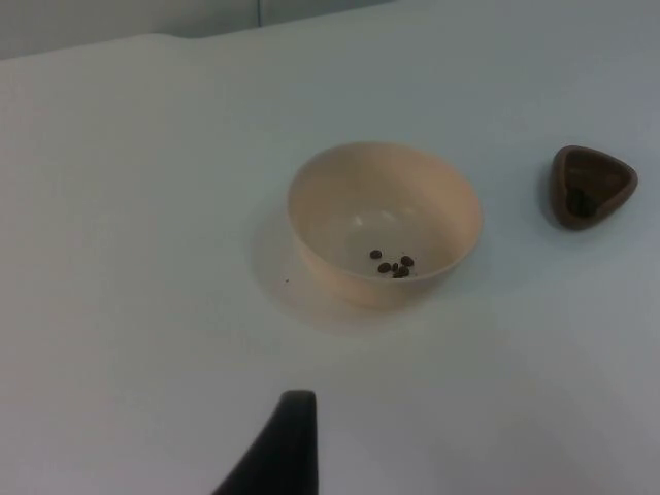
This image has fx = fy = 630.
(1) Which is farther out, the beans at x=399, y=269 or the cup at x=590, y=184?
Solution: The cup.
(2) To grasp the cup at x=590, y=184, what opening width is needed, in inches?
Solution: 2.6 inches.
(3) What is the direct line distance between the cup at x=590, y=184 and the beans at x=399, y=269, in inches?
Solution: 8.5 inches.
